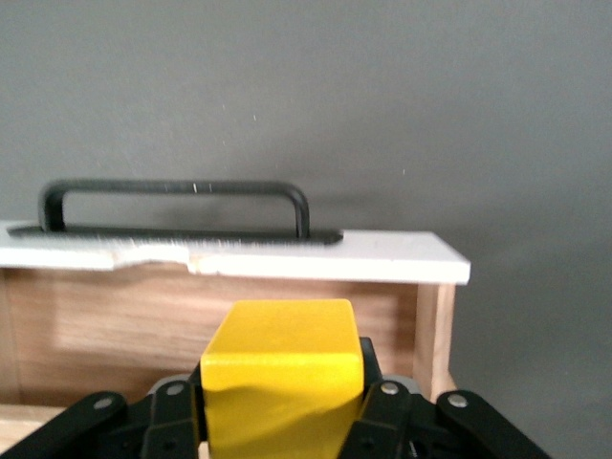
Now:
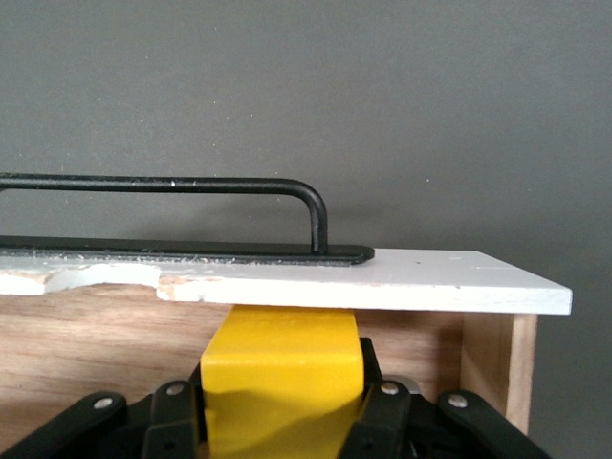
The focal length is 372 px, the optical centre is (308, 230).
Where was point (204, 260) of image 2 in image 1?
[218, 241]
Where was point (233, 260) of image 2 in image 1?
[239, 241]
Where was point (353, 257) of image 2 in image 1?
[325, 239]
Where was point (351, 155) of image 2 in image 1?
[339, 150]
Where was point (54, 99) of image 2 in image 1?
[89, 105]
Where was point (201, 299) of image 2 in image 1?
[217, 272]
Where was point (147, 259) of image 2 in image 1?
[178, 241]
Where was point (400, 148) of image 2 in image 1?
[380, 144]
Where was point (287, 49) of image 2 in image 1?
[284, 60]
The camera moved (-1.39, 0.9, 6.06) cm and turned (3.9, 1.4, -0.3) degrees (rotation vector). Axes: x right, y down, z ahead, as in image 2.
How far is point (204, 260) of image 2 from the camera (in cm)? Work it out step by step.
Same point in image 1: (218, 241)
Lens distortion: small
With the camera's turn undone = (218, 241) rotated by (-3.9, -1.4, 0.3) degrees = (208, 266)
Parallax in y = 266 - 260 = 6 px, too small to triangulate
Depth ≈ 15.5 cm
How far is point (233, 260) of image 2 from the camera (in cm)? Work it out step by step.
Same point in image 1: (239, 241)
Lens distortion: small
With the camera's turn undone = (239, 241) rotated by (-3.9, -1.4, 0.3) degrees = (229, 266)
Parallax in y = 266 - 260 = 6 px, too small to triangulate
Depth ≈ 15.5 cm
